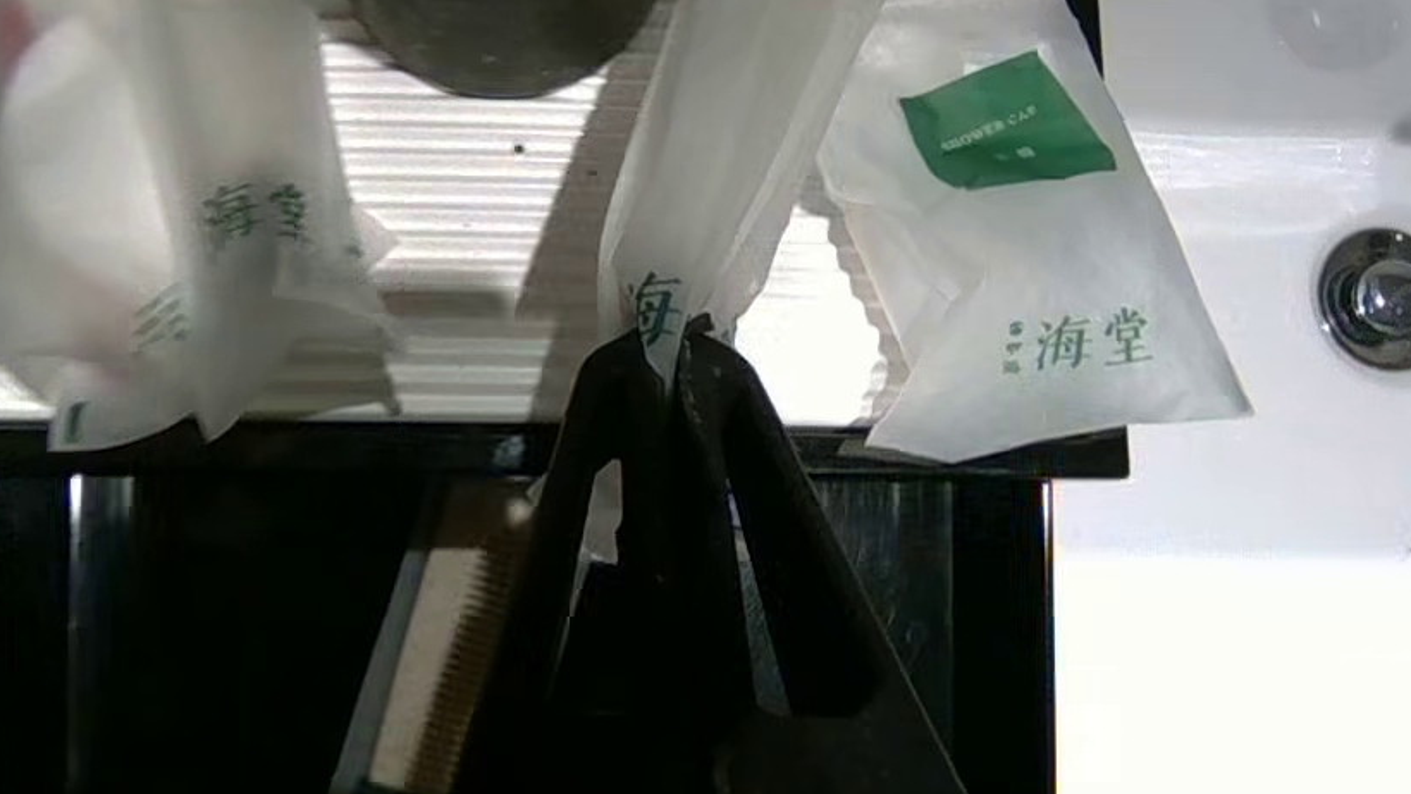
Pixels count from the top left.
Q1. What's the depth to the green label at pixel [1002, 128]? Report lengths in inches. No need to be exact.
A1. 8 inches, roughly.

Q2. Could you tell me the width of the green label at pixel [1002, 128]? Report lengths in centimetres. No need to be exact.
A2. Close to 3 centimetres.

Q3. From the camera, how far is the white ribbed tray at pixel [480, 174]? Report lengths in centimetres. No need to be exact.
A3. I'd say 20 centimetres.

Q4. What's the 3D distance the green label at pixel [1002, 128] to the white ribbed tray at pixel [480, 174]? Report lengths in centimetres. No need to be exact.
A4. About 9 centimetres apart.

